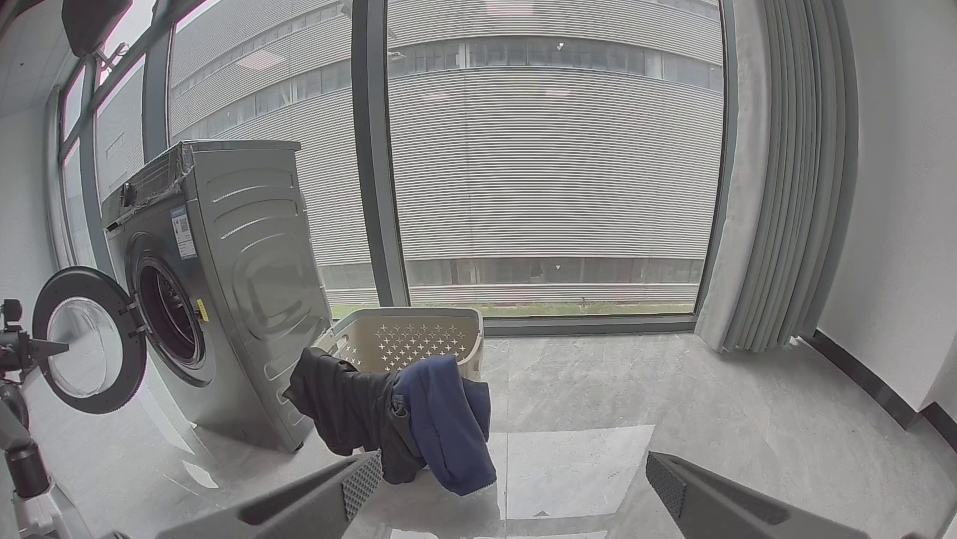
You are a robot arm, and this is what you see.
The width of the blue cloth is 15.9cm.
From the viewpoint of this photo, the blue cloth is 50.7cm away.
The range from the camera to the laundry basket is 78.1cm.
